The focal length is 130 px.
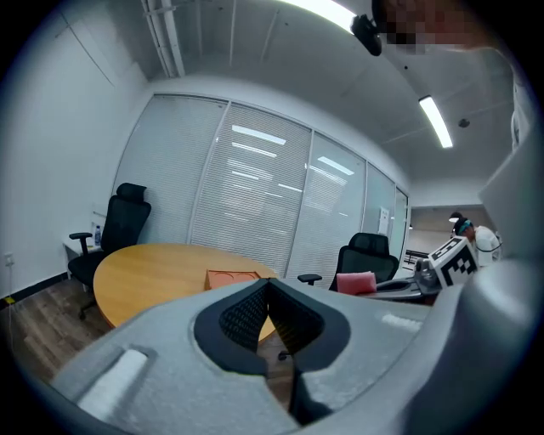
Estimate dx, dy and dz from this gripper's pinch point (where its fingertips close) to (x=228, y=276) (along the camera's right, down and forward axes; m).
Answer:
(-0.198, 0.217, 0.417)

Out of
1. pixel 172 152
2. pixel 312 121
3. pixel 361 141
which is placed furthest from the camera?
pixel 361 141

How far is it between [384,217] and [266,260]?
7.537 ft

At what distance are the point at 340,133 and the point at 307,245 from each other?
1750 millimetres

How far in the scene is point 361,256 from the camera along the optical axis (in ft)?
3.15

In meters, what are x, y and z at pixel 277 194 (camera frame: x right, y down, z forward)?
(0.071, -0.229, 1.378)

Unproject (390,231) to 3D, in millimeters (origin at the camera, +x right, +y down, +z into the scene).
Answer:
(2410, 314, 2034)

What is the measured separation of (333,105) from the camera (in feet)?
5.27

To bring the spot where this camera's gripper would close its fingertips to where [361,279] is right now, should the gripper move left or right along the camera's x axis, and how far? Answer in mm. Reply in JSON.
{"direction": "right", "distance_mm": 141}

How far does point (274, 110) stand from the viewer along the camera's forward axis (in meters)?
1.36

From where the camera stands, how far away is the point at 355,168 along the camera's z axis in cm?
171.5

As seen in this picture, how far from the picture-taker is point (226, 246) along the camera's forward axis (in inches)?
48.93

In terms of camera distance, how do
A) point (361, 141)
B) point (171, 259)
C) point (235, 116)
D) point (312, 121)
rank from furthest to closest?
point (361, 141) → point (312, 121) → point (235, 116) → point (171, 259)

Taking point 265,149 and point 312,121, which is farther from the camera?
point 312,121

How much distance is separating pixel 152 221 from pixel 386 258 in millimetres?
2176

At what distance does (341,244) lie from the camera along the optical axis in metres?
1.62

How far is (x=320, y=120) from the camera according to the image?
1538mm

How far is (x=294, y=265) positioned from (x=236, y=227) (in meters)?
0.79

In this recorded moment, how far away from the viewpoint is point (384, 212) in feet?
6.38

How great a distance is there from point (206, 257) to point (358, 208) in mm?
2018

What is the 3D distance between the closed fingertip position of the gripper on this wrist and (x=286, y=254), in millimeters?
1369

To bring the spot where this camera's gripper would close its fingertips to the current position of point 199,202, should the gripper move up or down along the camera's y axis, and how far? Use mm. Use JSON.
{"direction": "up", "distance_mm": 186}

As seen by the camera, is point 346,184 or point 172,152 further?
point 346,184

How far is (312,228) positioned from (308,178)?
0.60m

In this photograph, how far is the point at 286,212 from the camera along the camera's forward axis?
55.30 inches

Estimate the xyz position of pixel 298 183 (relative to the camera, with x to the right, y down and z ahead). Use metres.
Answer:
(0.321, -0.382, 1.444)

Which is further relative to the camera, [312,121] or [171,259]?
[312,121]
